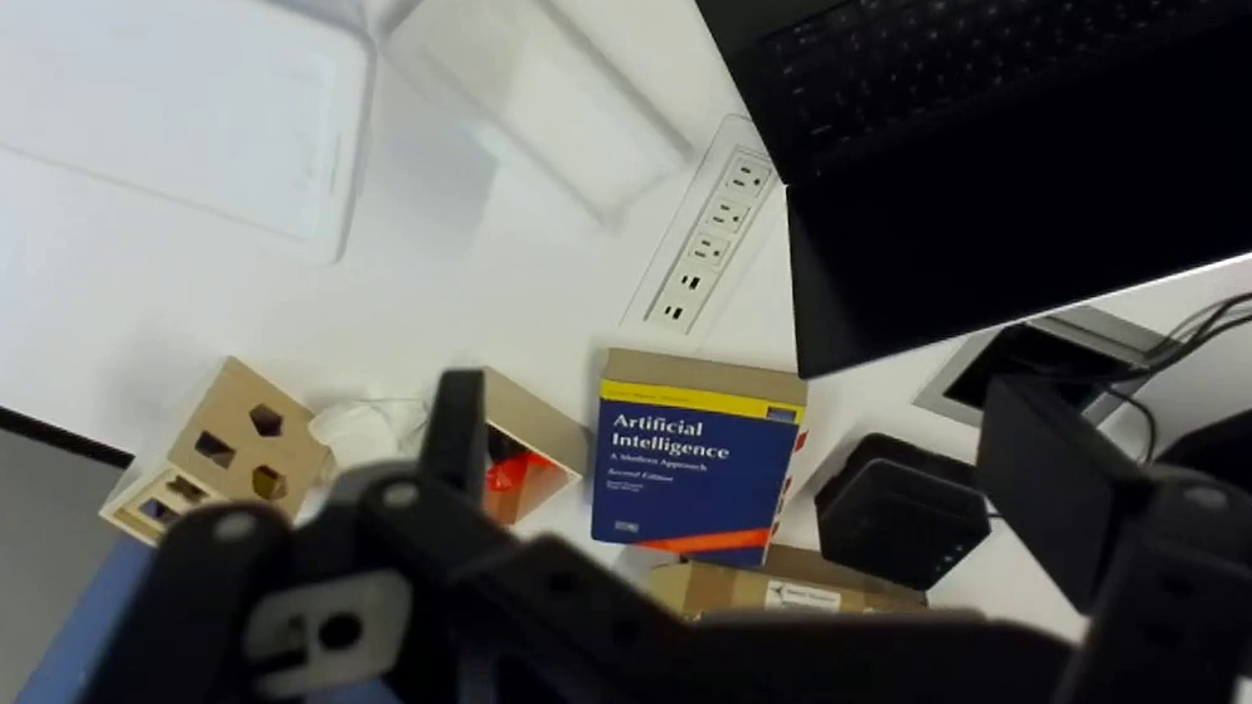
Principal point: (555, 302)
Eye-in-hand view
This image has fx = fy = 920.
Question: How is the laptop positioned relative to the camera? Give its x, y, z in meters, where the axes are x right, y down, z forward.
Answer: [0.315, -0.127, 0.631]

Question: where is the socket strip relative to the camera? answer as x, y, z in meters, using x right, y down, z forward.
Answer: [0.120, -0.054, 0.759]

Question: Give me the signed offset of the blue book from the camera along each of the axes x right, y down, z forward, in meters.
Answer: [0.132, 0.176, 0.870]

